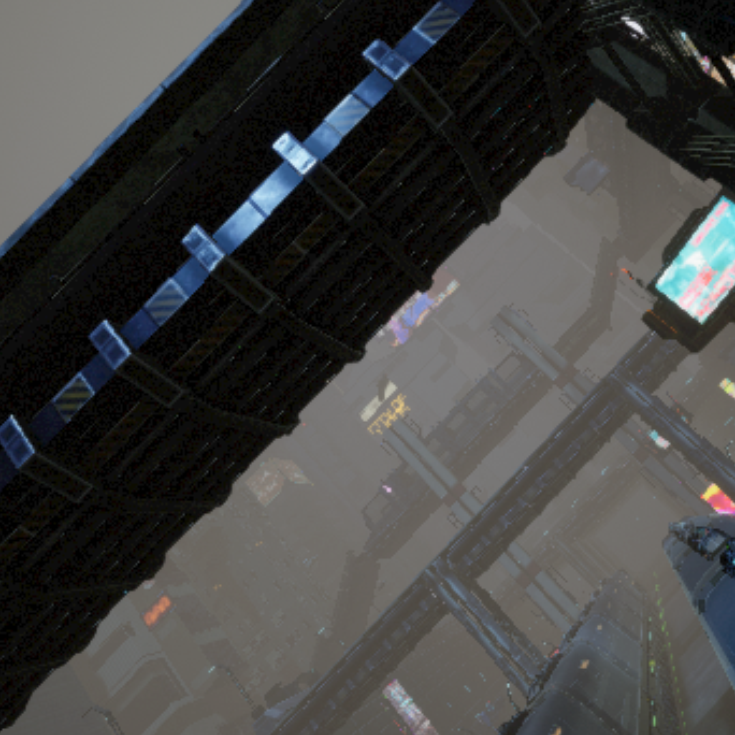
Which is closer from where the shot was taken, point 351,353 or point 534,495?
point 351,353

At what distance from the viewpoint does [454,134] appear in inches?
282

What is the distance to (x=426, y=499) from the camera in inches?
2441

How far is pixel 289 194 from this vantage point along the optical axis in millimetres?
7096

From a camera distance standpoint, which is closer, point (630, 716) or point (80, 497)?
point (80, 497)

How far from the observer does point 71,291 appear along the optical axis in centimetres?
752

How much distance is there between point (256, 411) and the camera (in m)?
8.54

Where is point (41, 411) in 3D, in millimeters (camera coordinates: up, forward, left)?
(-408, 7652, 3234)

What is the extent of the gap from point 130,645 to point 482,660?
3431cm

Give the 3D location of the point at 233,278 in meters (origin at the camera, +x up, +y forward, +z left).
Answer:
(0.93, 7.16, 1.30)

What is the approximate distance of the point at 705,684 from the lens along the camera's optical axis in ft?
107

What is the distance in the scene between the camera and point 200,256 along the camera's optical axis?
7168mm

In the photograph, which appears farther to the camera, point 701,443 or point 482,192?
point 701,443

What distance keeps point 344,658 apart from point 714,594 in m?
29.8

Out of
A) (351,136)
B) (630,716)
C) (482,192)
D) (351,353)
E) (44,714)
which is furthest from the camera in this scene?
(44,714)

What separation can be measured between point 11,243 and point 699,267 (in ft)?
39.6

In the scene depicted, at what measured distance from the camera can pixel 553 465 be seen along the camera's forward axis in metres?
34.3

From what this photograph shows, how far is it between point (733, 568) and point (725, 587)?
3.22 metres

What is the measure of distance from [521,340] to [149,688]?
47381 millimetres

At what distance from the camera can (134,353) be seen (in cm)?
728

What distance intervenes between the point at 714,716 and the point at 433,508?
3792cm

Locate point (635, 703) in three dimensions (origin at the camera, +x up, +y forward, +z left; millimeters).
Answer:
(-12623, 25588, -10204)

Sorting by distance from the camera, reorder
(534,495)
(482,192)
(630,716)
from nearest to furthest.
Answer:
1. (482,192)
2. (630,716)
3. (534,495)
